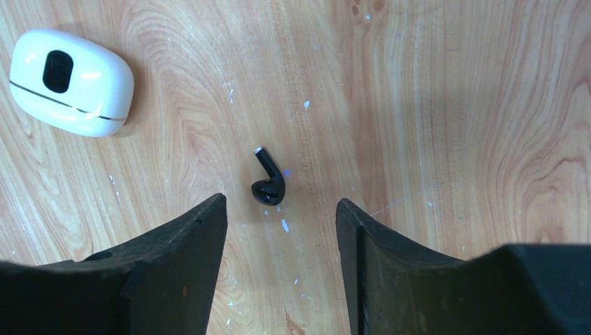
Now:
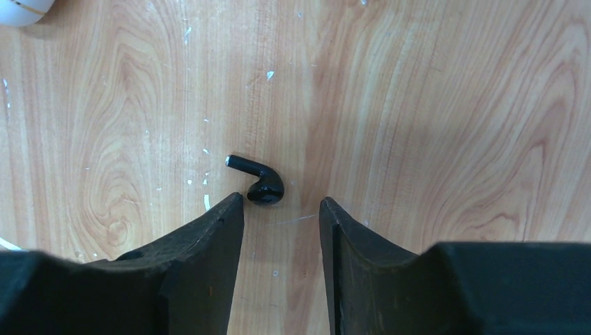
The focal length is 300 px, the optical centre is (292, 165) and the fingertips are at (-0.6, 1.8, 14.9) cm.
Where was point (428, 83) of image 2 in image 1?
[449, 64]
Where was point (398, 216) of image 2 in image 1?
[458, 189]
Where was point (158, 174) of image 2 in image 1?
[239, 213]
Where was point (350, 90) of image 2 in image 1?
[379, 94]
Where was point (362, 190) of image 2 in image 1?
[417, 177]
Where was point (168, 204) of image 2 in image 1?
[254, 236]
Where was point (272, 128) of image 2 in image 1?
[321, 148]
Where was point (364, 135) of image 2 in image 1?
[404, 128]
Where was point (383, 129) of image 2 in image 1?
[420, 117]
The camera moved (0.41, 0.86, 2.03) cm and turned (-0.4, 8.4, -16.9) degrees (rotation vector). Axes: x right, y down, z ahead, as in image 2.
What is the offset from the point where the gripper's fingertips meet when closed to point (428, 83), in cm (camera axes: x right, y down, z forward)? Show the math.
Match in image 1: (449, 64)
Lens distortion: small
Without the rotation = (449, 64) rotated by (0.4, -8.4, 16.9) degrees = (418, 109)
Shift in y = 109 - 83 = 26 px
Pixels from centre = 109 - 165 = -56 px
Depth = (focal length * move down - pixels from centre * move ahead) / shift = (300 * 0.86 - (-56) * 2.03) / 26 = (258 - (-113.68)) / 26 = 371.68 / 26 = 14.3 cm
Right of the camera = (x - centre x) * depth / focal length = (428 - 292) * 14.3 / 300 = 6.5 cm
Down from the camera = (y - centre y) * depth / focal length = (83 - 165) * 14.3 / 300 = -3.9 cm
Offset = (right, down, depth) - fingertips = (6.5, -3.9, 14.3) - (-0.6, 1.8, 14.9) = (7.1, -5.7, -0.6) cm
Would the fingertips close on that exact spot? no
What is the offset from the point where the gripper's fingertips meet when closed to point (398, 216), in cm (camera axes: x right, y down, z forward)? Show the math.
Match in image 1: (458, 189)
Lens distortion: small
Without the rotation = (458, 189) rotated by (0.4, -8.4, 16.9) degrees = (392, 223)
Shift in y = 223 - 216 = 7 px, too small to triangulate
Depth ~ 15.7 cm
Right of the camera = (x - centre x) * depth / focal length = (398 - 292) * 15.7 / 300 = 5.5 cm
Down from the camera = (y - centre y) * depth / focal length = (216 - 165) * 15.7 / 300 = 2.7 cm
Offset = (right, down, depth) - fingertips = (5.5, 2.7, 15.7) - (-0.6, 1.8, 14.9) = (6.1, 0.9, 0.8) cm
Would the fingertips close on that exact spot? no
